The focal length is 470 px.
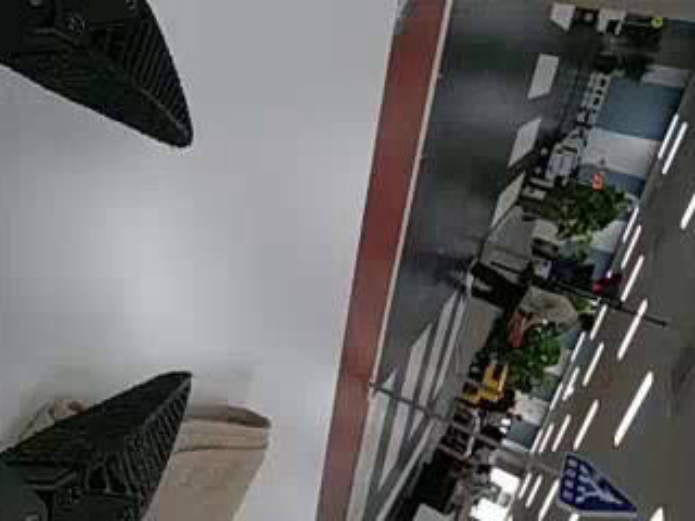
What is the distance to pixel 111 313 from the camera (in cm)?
28.8

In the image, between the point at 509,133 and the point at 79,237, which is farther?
the point at 509,133

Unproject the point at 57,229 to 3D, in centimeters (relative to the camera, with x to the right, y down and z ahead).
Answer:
(-14.4, -1.6, 24.2)

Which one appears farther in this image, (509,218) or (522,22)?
(509,218)

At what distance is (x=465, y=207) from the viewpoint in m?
4.661

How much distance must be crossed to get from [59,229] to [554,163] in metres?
10.217

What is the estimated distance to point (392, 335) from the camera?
380.9cm

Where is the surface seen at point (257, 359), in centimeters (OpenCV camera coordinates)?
(-8.5, 9.4, 45.5)

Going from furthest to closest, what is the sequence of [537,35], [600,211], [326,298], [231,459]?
1. [600,211]
2. [537,35]
3. [326,298]
4. [231,459]

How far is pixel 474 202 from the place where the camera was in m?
4.961

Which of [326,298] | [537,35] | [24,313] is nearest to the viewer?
[24,313]

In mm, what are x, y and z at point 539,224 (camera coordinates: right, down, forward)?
(4157, -776, 9915)

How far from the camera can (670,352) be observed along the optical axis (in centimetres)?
565.2

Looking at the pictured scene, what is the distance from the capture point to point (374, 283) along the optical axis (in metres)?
3.108

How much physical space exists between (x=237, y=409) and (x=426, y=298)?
4.049m

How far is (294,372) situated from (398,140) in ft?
7.632

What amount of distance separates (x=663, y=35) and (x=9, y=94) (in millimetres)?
12877

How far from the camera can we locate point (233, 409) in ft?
1.441

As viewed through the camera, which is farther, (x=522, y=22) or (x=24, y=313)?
(x=522, y=22)

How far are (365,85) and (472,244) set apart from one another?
5.405m

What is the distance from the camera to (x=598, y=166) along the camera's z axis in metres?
10.293

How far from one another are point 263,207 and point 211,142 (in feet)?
0.270

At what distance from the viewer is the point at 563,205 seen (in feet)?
28.992
